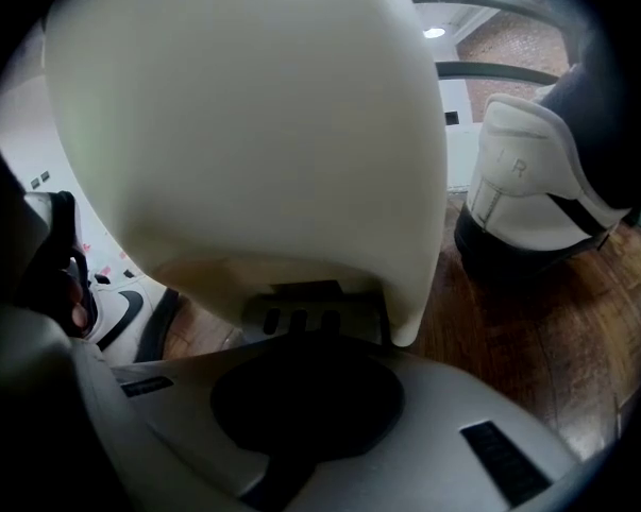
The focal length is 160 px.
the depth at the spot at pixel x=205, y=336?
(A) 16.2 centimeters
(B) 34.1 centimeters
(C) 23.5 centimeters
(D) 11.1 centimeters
C
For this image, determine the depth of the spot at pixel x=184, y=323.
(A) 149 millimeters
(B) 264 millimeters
B
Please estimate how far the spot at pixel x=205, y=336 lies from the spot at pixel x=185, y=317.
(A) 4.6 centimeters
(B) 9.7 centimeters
B
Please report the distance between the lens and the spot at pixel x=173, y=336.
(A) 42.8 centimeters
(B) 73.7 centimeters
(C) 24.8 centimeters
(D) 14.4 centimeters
C
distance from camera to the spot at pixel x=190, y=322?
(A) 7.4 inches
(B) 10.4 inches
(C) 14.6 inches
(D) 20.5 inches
B
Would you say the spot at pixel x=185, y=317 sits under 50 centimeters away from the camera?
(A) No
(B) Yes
B
